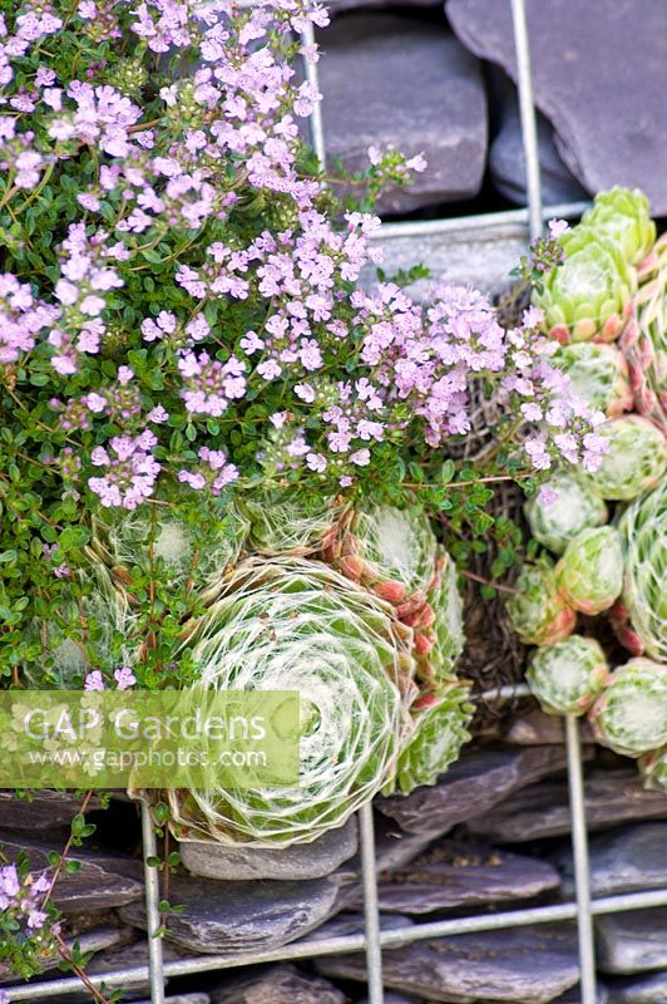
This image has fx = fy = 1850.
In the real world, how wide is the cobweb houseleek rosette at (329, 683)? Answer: 88 millimetres.
